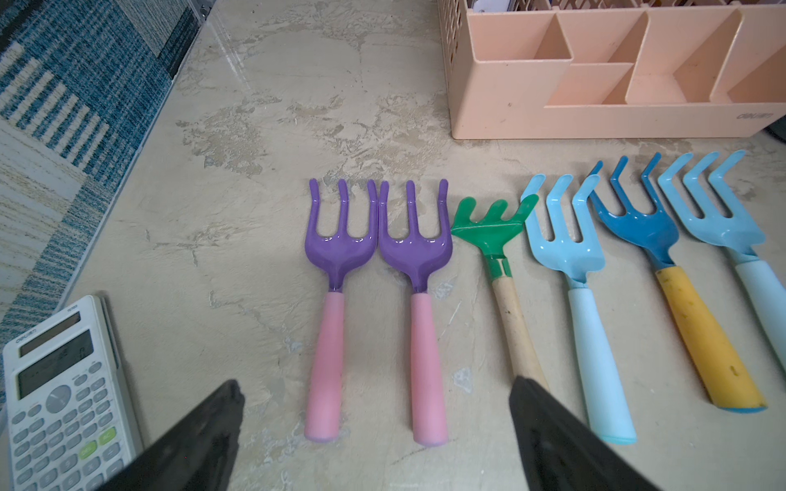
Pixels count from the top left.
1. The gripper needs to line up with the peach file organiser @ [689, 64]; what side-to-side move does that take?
321 mm to the right.
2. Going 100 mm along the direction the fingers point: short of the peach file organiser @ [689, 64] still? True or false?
True.
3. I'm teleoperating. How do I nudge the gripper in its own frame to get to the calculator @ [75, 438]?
230 mm to the left; 131 mm down; 58 mm forward.
